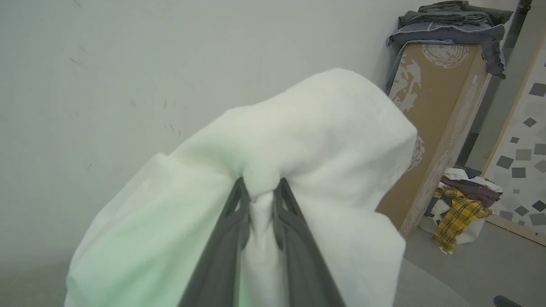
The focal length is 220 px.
In this picture, how far from the camera is point <339, 31>? Answer: 26.8 in.
depth from camera for point <389, 119> Answer: 5.0 in from the camera.
At what distance from the camera does point <311, 17> appear? Answer: Maybe 23.5 in.
